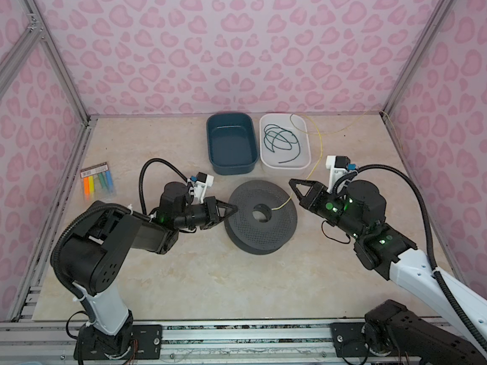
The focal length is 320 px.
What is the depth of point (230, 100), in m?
1.225
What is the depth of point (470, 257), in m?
0.873
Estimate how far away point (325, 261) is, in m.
0.871
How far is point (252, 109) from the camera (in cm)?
125.5
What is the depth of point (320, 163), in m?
1.095
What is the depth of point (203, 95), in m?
1.200
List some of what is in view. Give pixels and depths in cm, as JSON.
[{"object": "dark teal plastic tray", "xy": [231, 135], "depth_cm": 117.4}, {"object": "dark green cable", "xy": [263, 131], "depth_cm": 113.3}]
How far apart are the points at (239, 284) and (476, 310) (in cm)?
51.6
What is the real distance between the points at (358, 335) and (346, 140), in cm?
63.4
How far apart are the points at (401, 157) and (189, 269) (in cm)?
85.6
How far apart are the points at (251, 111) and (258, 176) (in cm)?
31.5
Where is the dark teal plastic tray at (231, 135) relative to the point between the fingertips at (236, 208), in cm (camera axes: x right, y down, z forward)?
-0.3, -20.9, 29.6
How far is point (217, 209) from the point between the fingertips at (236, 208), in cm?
6.4
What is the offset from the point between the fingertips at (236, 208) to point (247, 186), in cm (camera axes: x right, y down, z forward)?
3.4, -5.7, 3.8
